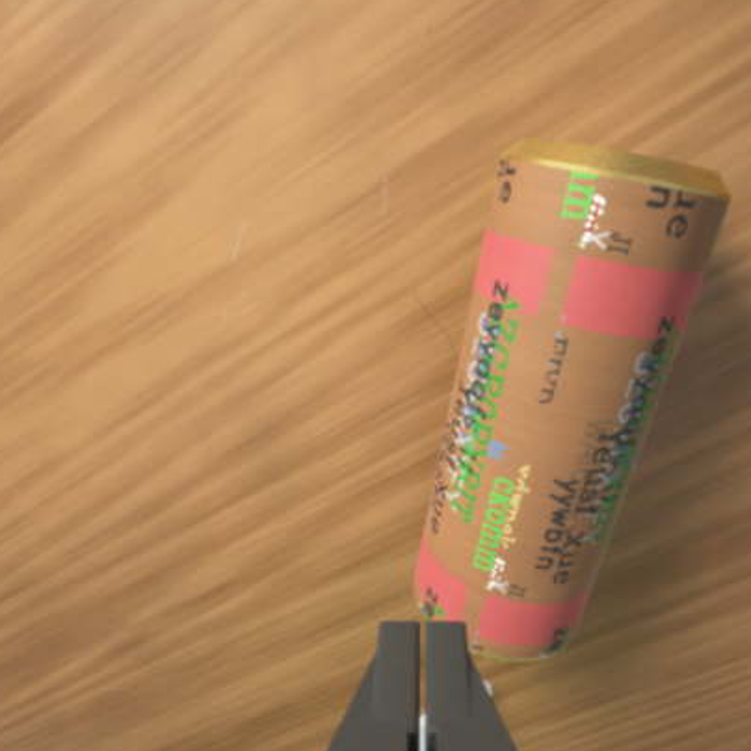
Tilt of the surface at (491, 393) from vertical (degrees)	44°
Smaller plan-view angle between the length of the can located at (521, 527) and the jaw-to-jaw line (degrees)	80°
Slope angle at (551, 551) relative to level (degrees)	9°
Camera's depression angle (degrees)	70°
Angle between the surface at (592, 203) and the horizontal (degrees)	20°
